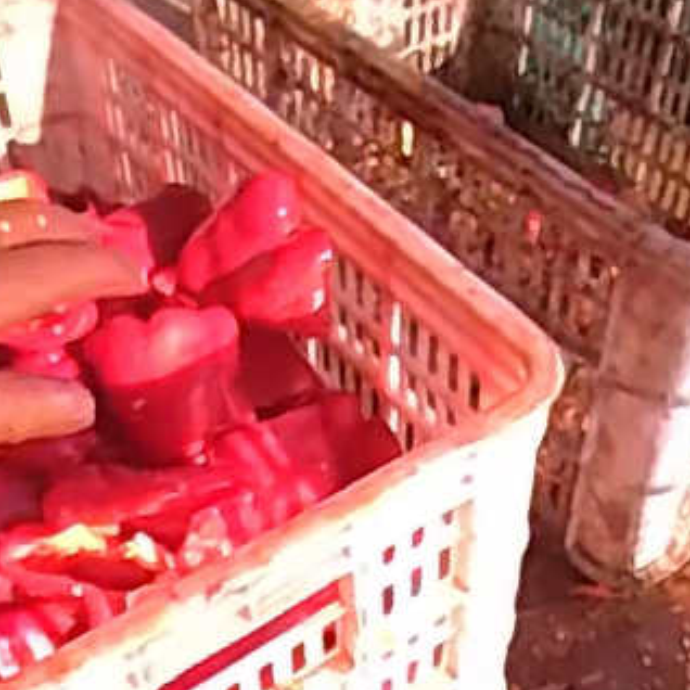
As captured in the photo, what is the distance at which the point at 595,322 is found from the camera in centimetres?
70.2

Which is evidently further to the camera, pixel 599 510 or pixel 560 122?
pixel 560 122

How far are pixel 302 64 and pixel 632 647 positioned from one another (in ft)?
1.450

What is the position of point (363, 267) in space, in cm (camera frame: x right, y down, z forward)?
(1.0, -4.0, 64.1)

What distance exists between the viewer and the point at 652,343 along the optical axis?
67.9 cm

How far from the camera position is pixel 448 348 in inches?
24.29

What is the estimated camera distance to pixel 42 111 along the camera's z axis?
0.868m

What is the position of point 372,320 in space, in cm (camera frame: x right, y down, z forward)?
(1.5, -1.4, 68.0)

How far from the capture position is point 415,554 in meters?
0.560

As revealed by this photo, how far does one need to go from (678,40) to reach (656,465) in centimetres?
41.5

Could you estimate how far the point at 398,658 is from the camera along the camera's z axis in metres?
0.608

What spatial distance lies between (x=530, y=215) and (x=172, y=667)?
0.343m

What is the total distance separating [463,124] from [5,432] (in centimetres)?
37.8

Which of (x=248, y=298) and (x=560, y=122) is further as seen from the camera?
(x=560, y=122)

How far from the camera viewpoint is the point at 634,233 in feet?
2.079

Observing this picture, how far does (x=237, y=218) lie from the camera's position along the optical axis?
2.218ft

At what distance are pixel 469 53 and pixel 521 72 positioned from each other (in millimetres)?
52

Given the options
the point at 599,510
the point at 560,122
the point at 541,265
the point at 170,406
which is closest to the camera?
the point at 170,406

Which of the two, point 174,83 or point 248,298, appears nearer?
point 248,298

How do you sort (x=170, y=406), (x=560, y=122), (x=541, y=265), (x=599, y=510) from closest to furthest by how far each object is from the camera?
(x=170, y=406), (x=541, y=265), (x=599, y=510), (x=560, y=122)

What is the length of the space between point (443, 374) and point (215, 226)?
0.502 ft

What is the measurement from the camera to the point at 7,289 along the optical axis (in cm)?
42.8

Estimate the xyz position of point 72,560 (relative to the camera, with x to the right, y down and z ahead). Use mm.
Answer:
(-130, 103, 612)
